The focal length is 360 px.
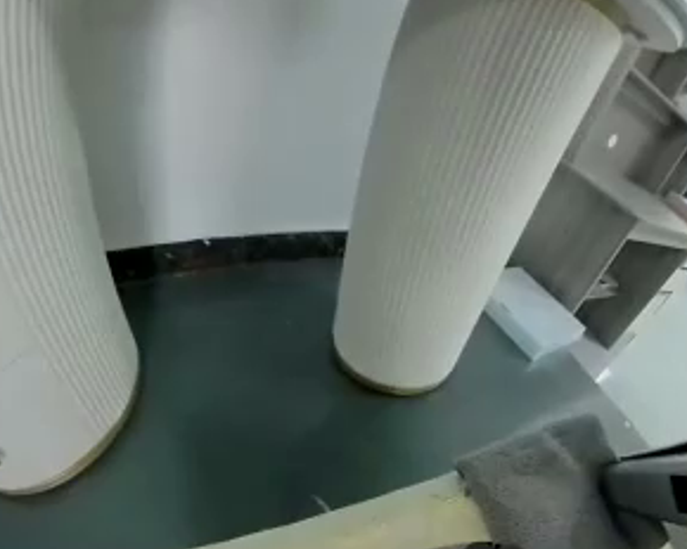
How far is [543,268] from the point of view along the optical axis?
1.097 metres

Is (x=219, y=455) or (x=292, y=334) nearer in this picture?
(x=219, y=455)

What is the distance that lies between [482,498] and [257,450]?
539mm

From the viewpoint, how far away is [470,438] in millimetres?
637

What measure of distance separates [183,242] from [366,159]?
539 mm

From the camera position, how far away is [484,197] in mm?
479

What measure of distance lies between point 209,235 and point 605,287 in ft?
4.744

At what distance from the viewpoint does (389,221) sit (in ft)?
1.789

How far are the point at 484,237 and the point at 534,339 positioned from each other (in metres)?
0.479

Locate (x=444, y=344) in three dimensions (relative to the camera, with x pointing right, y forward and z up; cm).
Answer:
(18.3, 65.0, -12.8)

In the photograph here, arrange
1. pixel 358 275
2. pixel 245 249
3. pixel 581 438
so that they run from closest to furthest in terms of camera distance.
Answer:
1. pixel 581 438
2. pixel 358 275
3. pixel 245 249

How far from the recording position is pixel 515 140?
42.7 centimetres

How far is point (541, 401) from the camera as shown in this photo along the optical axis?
2.396ft

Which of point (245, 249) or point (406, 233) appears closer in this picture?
point (406, 233)

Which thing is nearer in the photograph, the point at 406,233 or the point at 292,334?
the point at 406,233

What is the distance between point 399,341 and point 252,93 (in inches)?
23.13

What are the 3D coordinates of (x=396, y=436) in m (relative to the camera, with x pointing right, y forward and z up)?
(0.087, 0.639, -0.306)

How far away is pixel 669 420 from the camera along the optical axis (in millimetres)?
1110

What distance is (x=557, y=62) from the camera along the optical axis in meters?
0.360

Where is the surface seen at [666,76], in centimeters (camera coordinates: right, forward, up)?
(101.2, 89.7, 79.7)

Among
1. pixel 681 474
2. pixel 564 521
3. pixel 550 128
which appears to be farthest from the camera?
pixel 550 128

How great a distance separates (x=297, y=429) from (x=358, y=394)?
14.4 centimetres

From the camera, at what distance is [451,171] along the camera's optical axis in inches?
18.40
